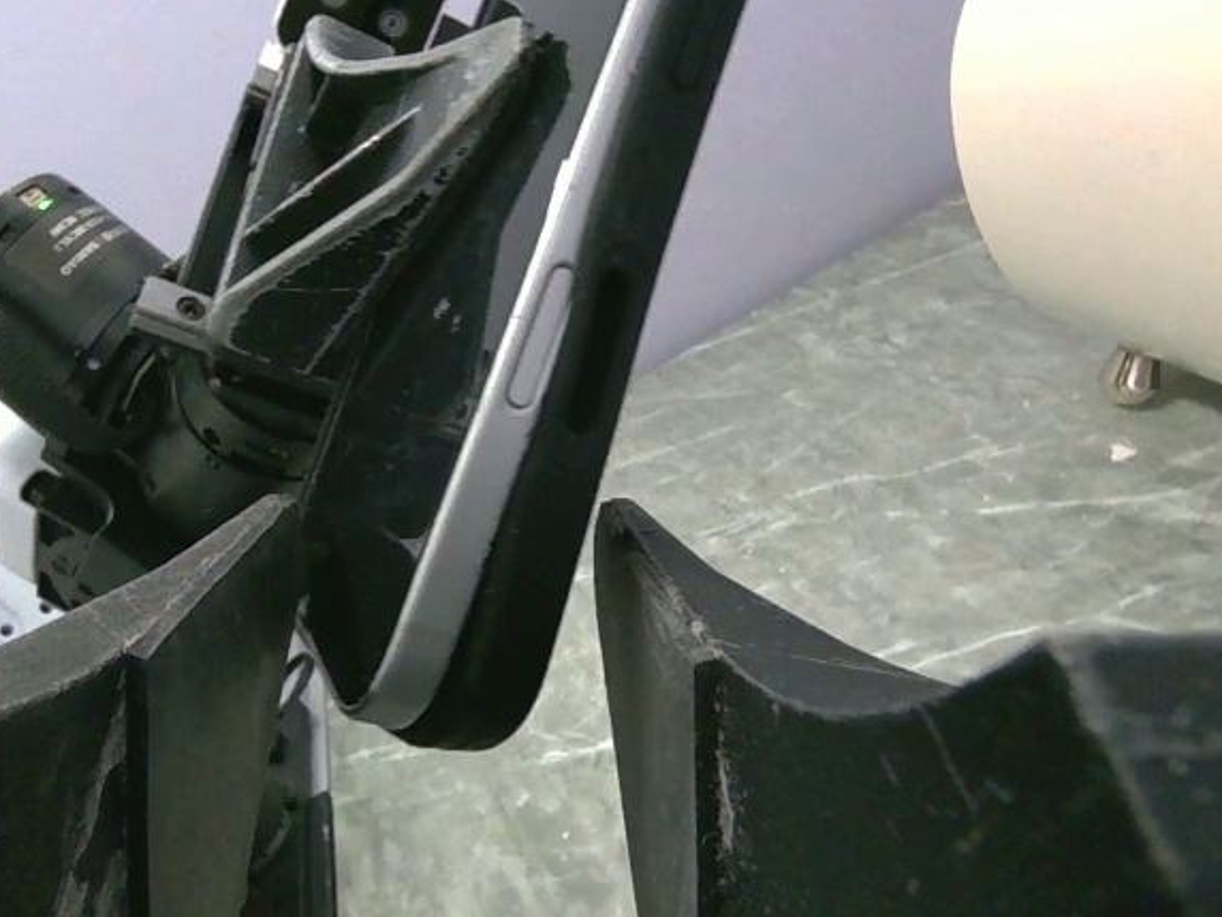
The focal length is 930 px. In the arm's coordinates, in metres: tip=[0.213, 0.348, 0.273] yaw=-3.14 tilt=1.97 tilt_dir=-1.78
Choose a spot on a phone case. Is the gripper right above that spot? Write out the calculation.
Phone case: at (652, 169)
Going straight down, the gripper lands at: (449, 516)
Error right in the image ≈ 0.049 m
Error up in the image ≈ -0.021 m (as if seen from straight overhead; perspective puts the point's pixel above the landing spot)
Image right, in the arm's axes = (cos(yaw), sin(yaw)) = (cos(-3.14), sin(-3.14)) = (-1.000, -0.002)
Image up, in the arm's axes = (-sin(yaw), cos(yaw)) = (0.002, -1.000)
Move = error right × image right + error up × image up = 0.049 × (-1.000, -0.002) + (-0.021) × (0.002, -1.000) = (-0.049, 0.021) m
Goal = tip + move = (0.213, 0.348) + (-0.049, 0.021) = (0.164, 0.369) m
Distance to move = √((-0.049)² + 0.021²) = 0.053 m
Lined up (within 0.02 m)? 0.053 ≥ 0.02, so no
